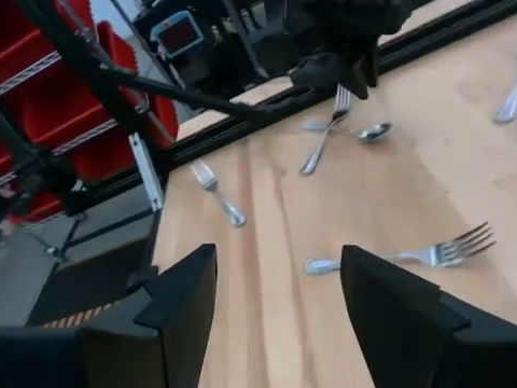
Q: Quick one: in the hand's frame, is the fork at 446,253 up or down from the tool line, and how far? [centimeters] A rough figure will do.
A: 12 centimeters down.
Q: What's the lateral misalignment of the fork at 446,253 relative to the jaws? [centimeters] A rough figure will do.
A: 19 centimeters to the right.
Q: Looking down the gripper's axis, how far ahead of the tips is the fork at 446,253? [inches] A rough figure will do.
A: About 8 inches.
